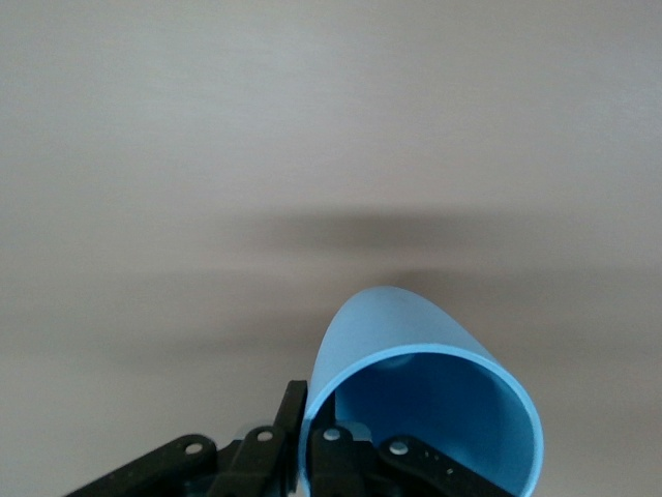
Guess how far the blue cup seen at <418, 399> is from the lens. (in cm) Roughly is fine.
21
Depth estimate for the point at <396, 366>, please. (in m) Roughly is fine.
0.24
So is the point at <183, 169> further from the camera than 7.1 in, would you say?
yes
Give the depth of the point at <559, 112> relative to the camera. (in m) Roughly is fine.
0.29
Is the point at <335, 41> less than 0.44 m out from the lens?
yes
